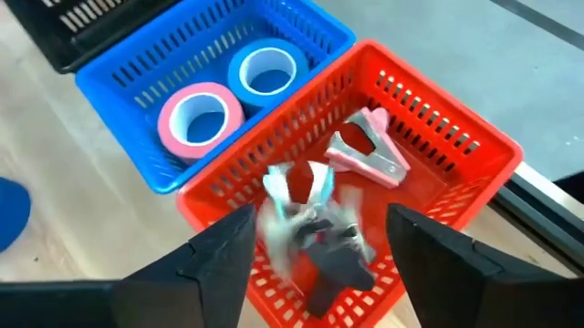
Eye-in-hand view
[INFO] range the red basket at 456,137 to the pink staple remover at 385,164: 0.045 metres
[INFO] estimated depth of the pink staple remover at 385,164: 0.196 metres
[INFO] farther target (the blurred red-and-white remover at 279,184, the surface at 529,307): the blurred red-and-white remover at 279,184
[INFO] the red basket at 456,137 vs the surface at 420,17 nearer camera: the red basket at 456,137
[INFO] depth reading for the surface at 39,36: 0.214 metres
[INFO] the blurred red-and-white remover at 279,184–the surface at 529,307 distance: 0.147 metres
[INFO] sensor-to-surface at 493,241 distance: 0.189 metres
